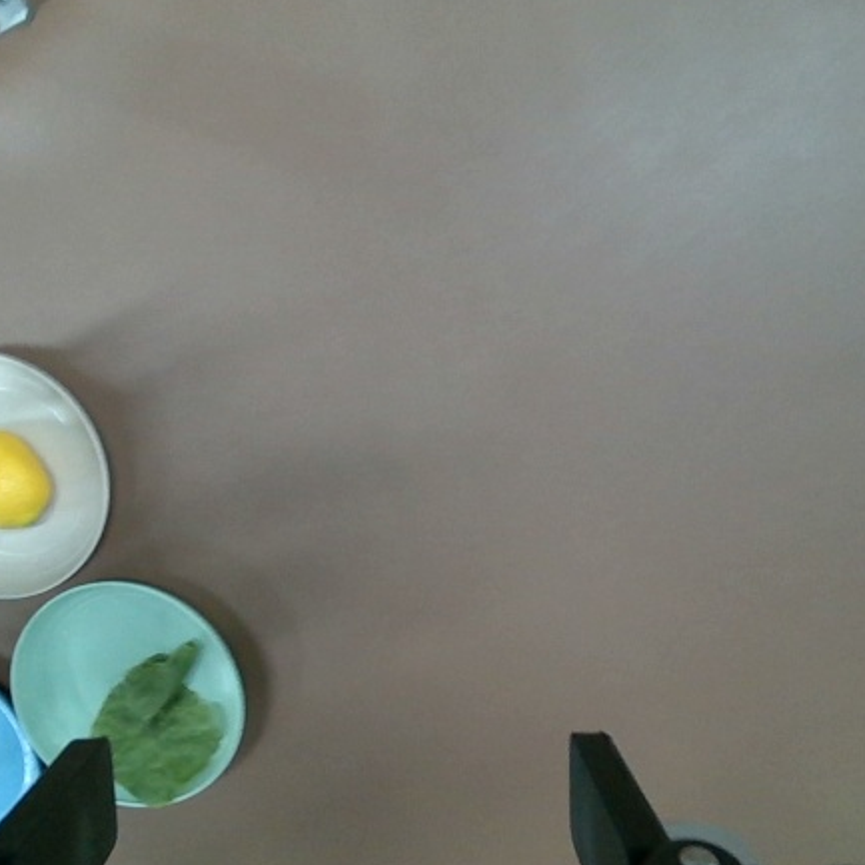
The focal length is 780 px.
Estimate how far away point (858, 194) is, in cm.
50.4
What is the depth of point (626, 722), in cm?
59.9
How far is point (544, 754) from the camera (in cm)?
61.4
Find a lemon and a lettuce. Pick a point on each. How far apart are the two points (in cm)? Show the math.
Lemon: at (4, 478), depth ≈ 59.5 cm
Lettuce: at (158, 728), depth ≈ 61.3 cm
Offset across the image ≈ 23.0 cm
Depth offset = 61.3 − 59.5 = 1.8 cm
Total distance = √(offset across the image² + depth offset²) = √(23.0² + 1.8²) = 23.1 cm
